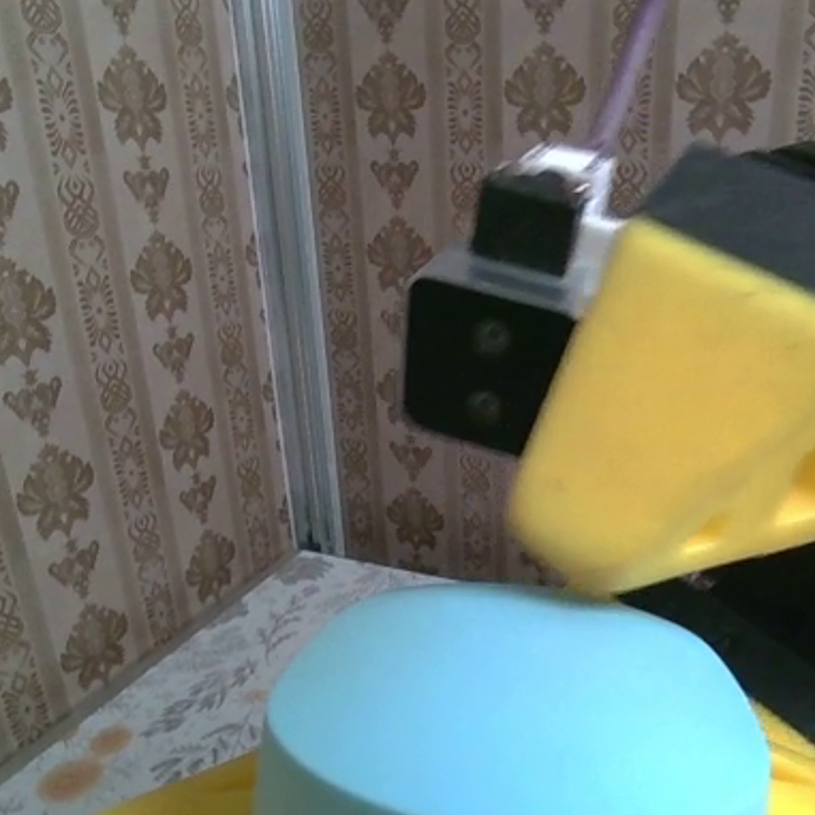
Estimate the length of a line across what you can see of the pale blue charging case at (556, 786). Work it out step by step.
Actual span ≈ 4.0 cm
Opposite edges: (257, 786), (766, 786)
Span in the image = 766 - 257 = 509 px
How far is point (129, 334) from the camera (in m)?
0.664
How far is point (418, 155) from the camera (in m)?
0.728
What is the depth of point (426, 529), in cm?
87.8
